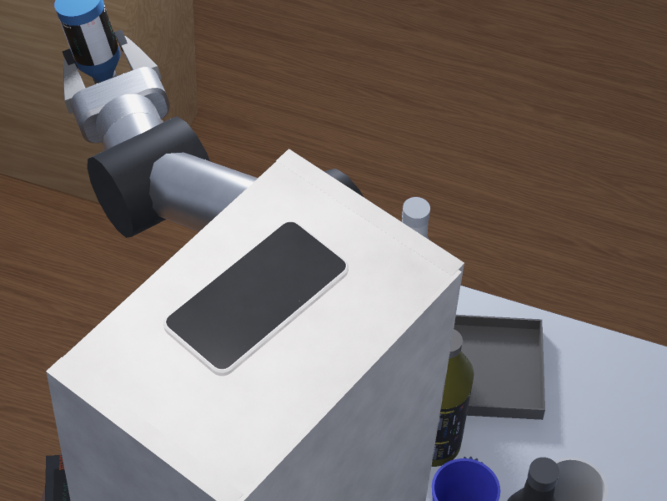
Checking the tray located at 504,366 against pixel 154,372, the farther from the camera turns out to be the tray located at 504,366.
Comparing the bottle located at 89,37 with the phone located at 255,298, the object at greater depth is the bottle.
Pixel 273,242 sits 4.6 feet from the camera.
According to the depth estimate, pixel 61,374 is 4.4 feet from the camera.
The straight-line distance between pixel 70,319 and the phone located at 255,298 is 6.1 feet.
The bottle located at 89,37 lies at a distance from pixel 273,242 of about 2.5 feet.
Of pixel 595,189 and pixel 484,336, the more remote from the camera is pixel 595,189.
